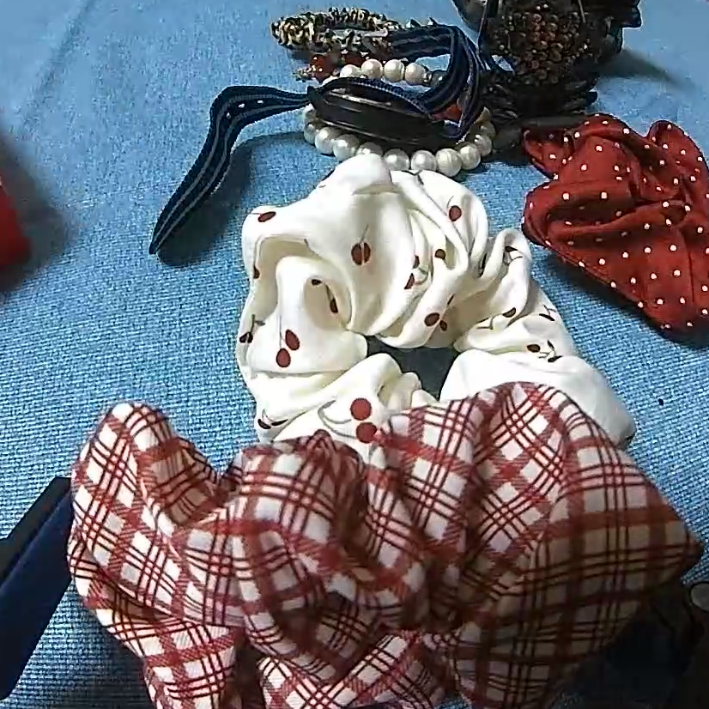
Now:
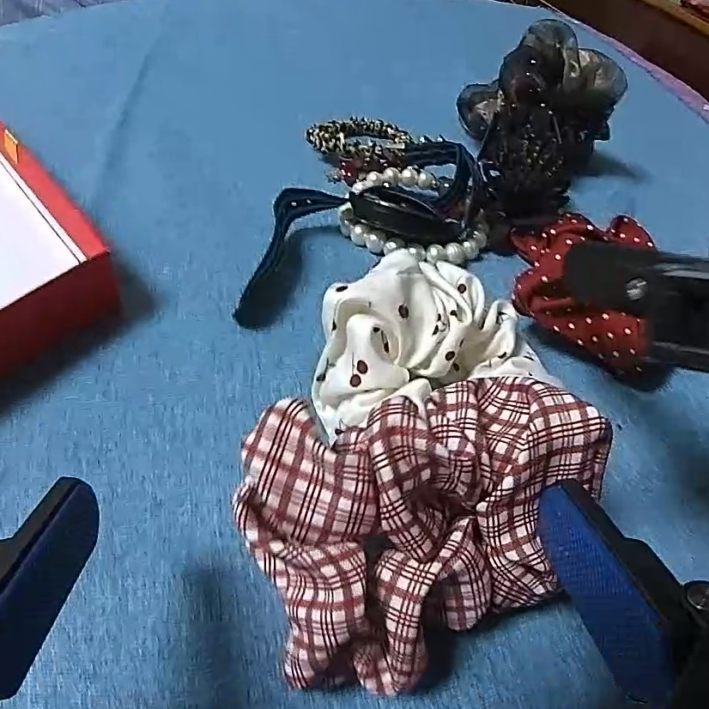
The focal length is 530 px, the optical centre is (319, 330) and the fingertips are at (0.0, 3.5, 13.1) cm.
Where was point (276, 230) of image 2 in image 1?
[212, 140]
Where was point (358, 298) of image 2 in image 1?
[289, 233]
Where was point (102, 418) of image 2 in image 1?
out of view
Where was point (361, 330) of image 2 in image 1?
[292, 284]
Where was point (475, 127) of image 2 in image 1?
[475, 18]
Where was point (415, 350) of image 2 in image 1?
[381, 309]
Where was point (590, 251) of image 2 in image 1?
[626, 162]
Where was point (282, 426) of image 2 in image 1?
[118, 449]
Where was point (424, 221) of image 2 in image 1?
[408, 120]
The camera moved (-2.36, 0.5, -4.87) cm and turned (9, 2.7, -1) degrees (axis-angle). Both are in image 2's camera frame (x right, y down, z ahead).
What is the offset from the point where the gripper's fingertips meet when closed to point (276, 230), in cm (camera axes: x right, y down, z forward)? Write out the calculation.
Same point in image 1: (212, 140)
Lens distortion: small
With the camera's turn undone = (212, 140) rotated by (-9, -2.7, 1) degrees = (193, 226)
Disparity in x = 193 − 276 = -83 px
Pixels from centre = 193 − 319 = -126 px
Depth = (focal length × move right − pixels from centre × move ahead) ÷ disparity = (530 × (-2.36) − (-126) × (-4.87)) ÷ (-83) = (-1250.8 − 613.62) ÷ (-83) = -1864.42 ÷ (-83) = 22.5 cm
Right of the camera = (x − centre x) × depth ÷ focal length = (276 − 319) × 22.5 ÷ 530 = -1.8 cm
Down from the camera = (y − centre y) × depth ÷ focal length = (230 − 330) × 22.5 ÷ 530 = -4.2 cm
From the fingertips = (right, down, depth) − fingertips = (-1.8, -4.2, 22.5) − (0.0, 3.5, 13.1) = (-1.8, -7.7, 9.4) cm
If I closed now, would that point be between the fingertips? no
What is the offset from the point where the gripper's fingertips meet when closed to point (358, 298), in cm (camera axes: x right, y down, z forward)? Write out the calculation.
Same point in image 1: (289, 233)
Lens distortion: small
With the camera's turn undone = (289, 233) rotated by (-9, -2.7, 1) degrees = (265, 316)
Disparity in x = 265 − 358 = -93 px
Pixels from centre = 265 − 319 = -54 px
Depth = (focal length × move right − pixels from centre × move ahead) ÷ disparity = (530 × (-2.36) − (-54) × (-4.87)) ÷ (-93) = (-1250.8 − 262.98) ÷ (-93) = -1513.78 ÷ (-93) = 16.3 cm
Right of the camera = (x − centre x) × depth ÷ focal length = (358 − 319) × 16.3 ÷ 530 = 1.2 cm
Down from the camera = (y − centre y) × depth ÷ focal length = (298 − 330) × 16.3 ÷ 530 = -1.0 cm
From the fingertips = (right, down, depth) − fingertips = (1.2, -1.0, 16.3) − (0.0, 3.5, 13.1) = (1.2, -4.5, 3.2) cm
If I closed now, would that point be between the fingertips? no
